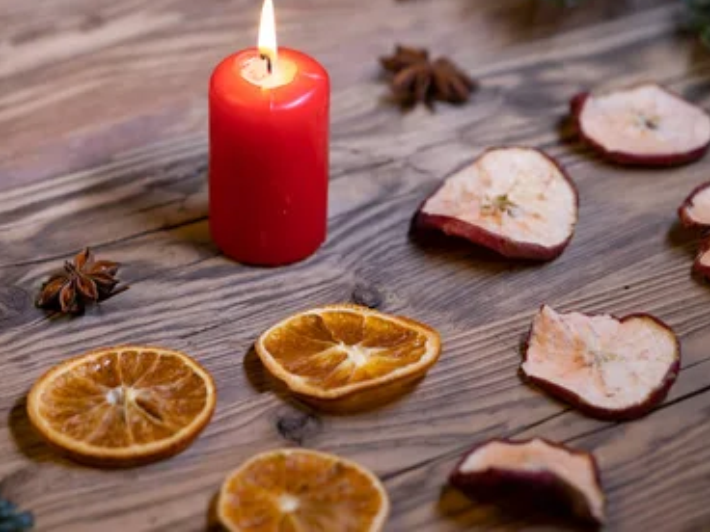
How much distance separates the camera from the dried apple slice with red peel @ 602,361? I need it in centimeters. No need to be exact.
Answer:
56cm
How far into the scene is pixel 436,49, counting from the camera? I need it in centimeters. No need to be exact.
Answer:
71cm
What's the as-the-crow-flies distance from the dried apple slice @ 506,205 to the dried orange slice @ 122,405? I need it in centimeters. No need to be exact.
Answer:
15cm
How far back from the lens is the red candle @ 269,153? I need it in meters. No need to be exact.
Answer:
0.58m
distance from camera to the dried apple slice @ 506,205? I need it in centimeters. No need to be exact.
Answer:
61cm
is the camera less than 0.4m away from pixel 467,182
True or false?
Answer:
false
